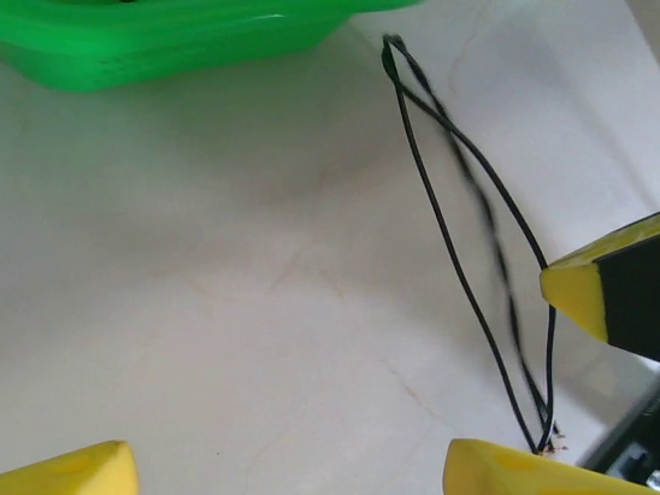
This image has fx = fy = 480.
Up or down, in the image from the gripper's camera, to point the fingers at the green basket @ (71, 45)?
Up
Horizontally speaking, is the green basket right of the tool tip? Write 1 for yes and 0 for no.
0
